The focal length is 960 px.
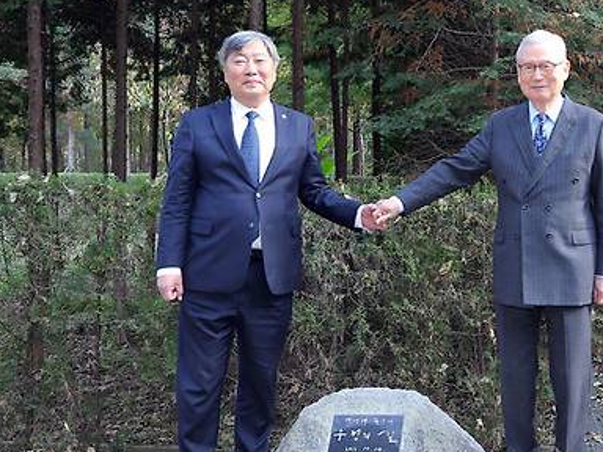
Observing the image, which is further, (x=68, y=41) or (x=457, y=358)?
(x=68, y=41)

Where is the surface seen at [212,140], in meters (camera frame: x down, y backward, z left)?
(-0.37, -4.30, 0.39)

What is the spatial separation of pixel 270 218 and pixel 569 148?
1.34 m

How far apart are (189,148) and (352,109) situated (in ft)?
60.4

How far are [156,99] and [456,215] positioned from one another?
46.4 ft

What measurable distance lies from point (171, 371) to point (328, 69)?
384 inches

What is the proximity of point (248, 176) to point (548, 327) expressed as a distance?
1.52 m

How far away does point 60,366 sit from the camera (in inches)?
236

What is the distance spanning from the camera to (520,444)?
4390 millimetres

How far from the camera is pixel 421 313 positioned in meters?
5.63

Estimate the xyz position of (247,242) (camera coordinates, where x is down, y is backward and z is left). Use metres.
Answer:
(0.07, -4.27, 0.24)

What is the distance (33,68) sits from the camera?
465 inches

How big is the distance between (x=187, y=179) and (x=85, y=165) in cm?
5363

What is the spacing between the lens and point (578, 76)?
323 inches

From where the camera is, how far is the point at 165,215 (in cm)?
431

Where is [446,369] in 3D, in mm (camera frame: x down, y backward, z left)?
(867, -5748, -876)

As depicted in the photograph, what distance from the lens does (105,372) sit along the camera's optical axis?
6.01m

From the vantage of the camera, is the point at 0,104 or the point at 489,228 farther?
the point at 0,104

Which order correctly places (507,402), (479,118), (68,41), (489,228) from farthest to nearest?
(68,41), (479,118), (489,228), (507,402)

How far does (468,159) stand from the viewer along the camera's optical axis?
4.42 meters

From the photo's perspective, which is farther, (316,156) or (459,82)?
(459,82)

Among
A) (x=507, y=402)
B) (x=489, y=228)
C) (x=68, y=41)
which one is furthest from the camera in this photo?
(x=68, y=41)

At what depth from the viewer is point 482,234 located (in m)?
5.60
